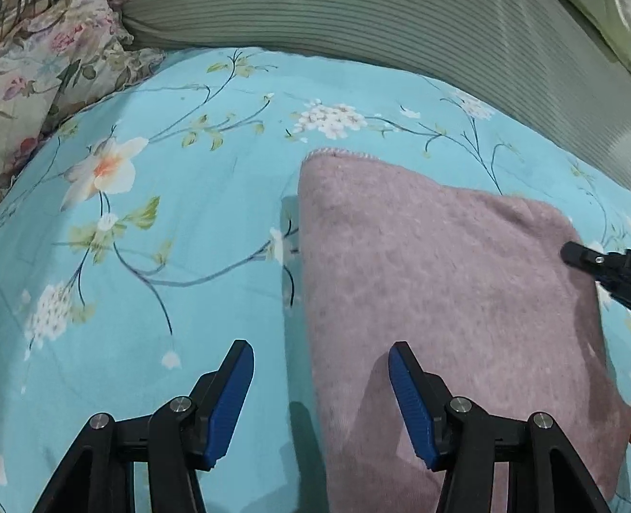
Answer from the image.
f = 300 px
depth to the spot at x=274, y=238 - 0.21 metres.
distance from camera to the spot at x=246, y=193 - 0.23 metres.
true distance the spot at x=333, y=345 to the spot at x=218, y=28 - 0.47 metres.
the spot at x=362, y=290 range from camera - 0.15 metres.
